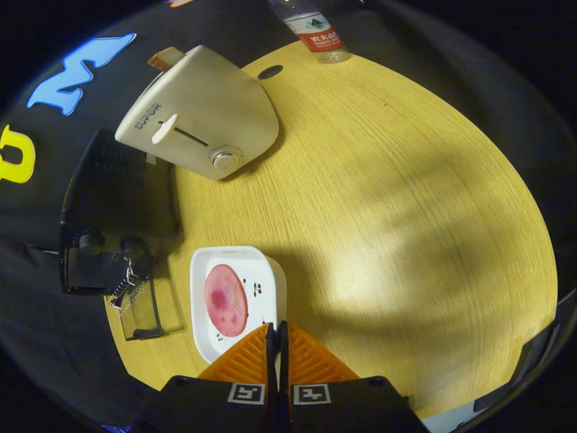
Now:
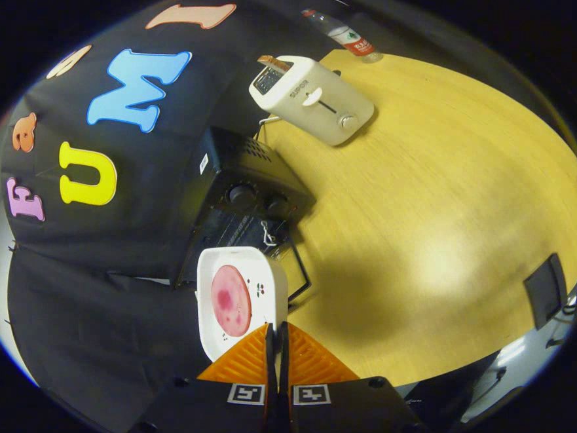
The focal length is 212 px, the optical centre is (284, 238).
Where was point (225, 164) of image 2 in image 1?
[76, 202]
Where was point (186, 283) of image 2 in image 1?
[78, 286]
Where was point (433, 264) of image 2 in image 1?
hidden
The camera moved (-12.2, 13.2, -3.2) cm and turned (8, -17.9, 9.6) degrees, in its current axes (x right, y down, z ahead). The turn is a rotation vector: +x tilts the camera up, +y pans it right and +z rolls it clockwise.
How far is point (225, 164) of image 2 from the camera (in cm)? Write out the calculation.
In image 1: (76, 202)
Lens distortion: too large to triangulate
Depth by eye ≈ 26.4 cm
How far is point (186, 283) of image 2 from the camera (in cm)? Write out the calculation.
In image 1: (78, 286)
Lens distortion: too large to triangulate
Depth by eye ≈ 42.7 cm
